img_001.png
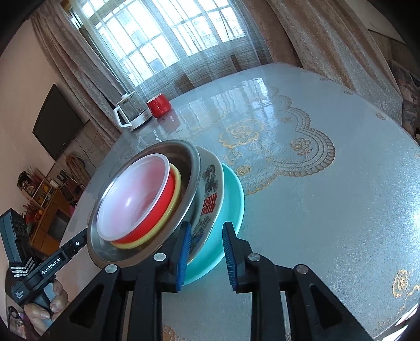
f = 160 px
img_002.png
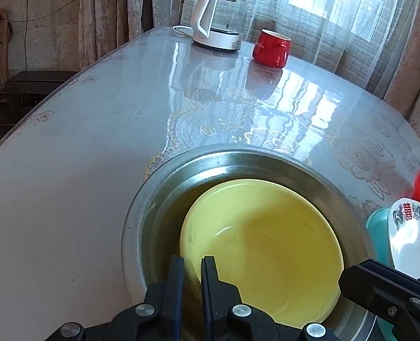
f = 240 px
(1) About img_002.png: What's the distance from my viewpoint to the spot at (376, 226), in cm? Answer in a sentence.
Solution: As far as I can tell, the spot at (376, 226) is 22.2 cm from the camera.
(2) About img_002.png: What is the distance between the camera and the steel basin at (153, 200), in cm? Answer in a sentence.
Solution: The picture puts the steel basin at (153, 200) at a depth of 14.0 cm.
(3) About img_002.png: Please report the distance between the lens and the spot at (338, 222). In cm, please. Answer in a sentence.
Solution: Along the camera's viewing axis, the spot at (338, 222) is 17.1 cm out.
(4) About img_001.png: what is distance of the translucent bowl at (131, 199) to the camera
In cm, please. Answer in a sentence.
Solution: From the lens, the translucent bowl at (131, 199) is about 20.2 cm away.
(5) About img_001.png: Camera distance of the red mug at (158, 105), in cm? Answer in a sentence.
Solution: Looking through the camera, the red mug at (158, 105) is about 58.4 cm away.
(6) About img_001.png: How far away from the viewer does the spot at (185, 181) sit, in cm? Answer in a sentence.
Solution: Seen from the camera, the spot at (185, 181) lies at a depth of 16.0 cm.
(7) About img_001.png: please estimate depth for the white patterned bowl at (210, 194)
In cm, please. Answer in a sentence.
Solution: Along the camera's viewing axis, the white patterned bowl at (210, 194) is 14.8 cm out.
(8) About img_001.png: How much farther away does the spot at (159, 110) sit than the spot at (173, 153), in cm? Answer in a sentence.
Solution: The front-to-back separation from the spot at (173, 153) back to the spot at (159, 110) is 41.0 cm.
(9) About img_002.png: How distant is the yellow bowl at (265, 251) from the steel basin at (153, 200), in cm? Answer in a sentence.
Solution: The distance from the steel basin at (153, 200) to the yellow bowl at (265, 251) is 9.4 cm.
